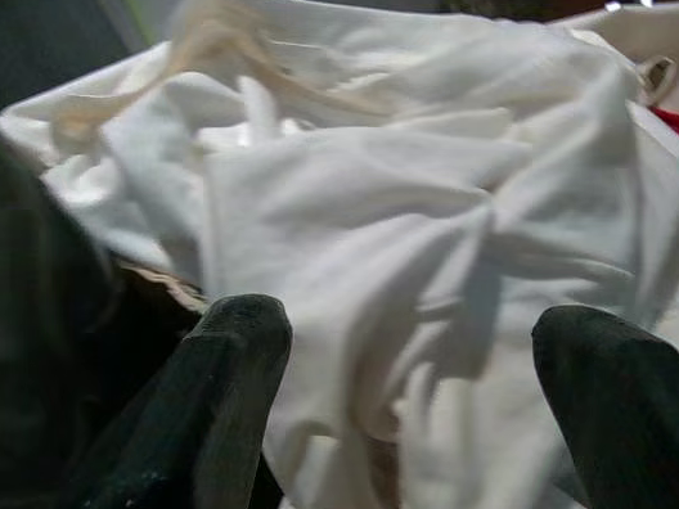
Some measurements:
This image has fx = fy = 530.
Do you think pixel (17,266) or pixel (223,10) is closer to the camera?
pixel (17,266)
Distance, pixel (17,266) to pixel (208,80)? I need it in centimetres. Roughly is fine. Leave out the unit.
11
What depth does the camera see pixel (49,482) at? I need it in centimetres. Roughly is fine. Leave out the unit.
20
